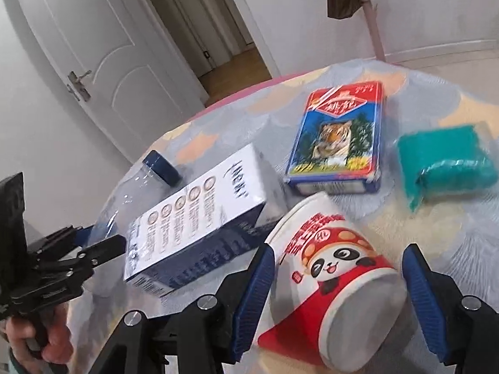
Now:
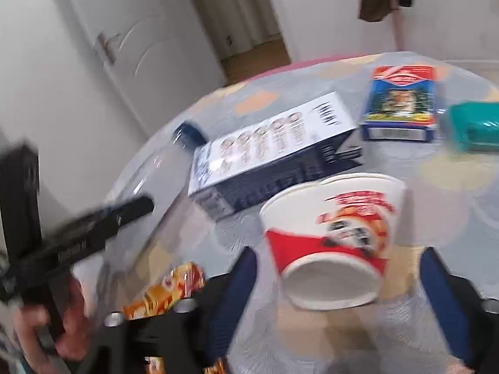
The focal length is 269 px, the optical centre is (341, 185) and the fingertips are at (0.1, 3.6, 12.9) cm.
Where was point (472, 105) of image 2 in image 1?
[427, 136]
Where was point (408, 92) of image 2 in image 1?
[344, 126]
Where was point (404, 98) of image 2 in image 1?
[339, 136]
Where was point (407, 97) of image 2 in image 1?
[342, 134]
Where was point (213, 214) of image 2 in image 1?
[155, 293]
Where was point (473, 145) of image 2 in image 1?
[431, 195]
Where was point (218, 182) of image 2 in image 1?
[144, 269]
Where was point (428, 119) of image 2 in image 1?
[366, 166]
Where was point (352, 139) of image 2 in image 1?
[267, 211]
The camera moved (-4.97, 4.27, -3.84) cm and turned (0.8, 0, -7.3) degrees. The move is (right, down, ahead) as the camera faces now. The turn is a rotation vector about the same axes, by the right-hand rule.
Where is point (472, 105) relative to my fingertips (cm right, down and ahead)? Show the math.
Same point in image 1: (427, 136)
Lens distortion: too large to triangulate
Estimated depth ≈ 18.4 cm
Right of the camera ≈ 10.2 cm
Down from the camera ≈ -6.3 cm
Offset = (right, down, depth) − fingertips = (10.2, -6.3, 18.4) − (0.1, 3.6, 12.9) = (10.1, -9.9, 5.5) cm
Between the fingers? no
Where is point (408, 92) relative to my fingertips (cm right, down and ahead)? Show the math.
Same point in image 1: (344, 126)
Lens distortion: too large to triangulate
Estimated depth ≈ 21.3 cm
Right of the camera ≈ 5.7 cm
Down from the camera ≈ -7.9 cm
Offset = (right, down, depth) − fingertips = (5.7, -7.9, 21.3) − (0.1, 3.6, 12.9) = (5.6, -11.5, 8.4) cm
Between the fingers? no
